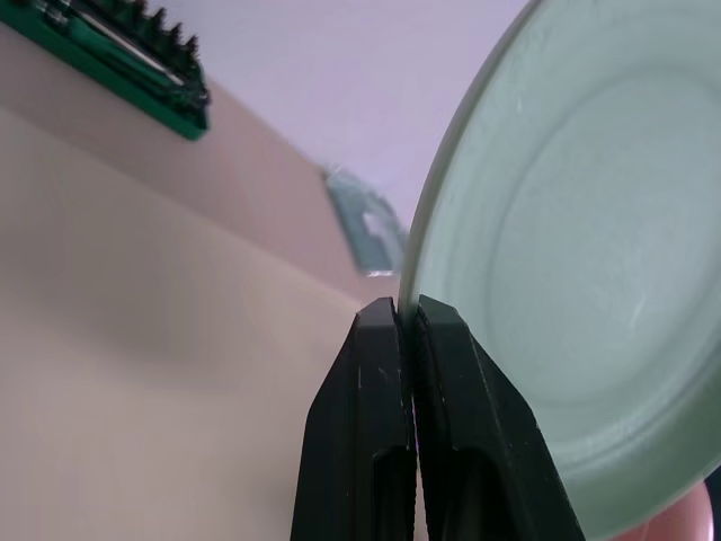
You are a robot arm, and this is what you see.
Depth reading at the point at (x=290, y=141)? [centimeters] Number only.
51.4
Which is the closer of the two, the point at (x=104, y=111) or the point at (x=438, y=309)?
point at (x=438, y=309)
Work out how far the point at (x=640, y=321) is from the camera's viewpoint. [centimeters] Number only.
15.7
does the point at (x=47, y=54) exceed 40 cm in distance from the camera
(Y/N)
N
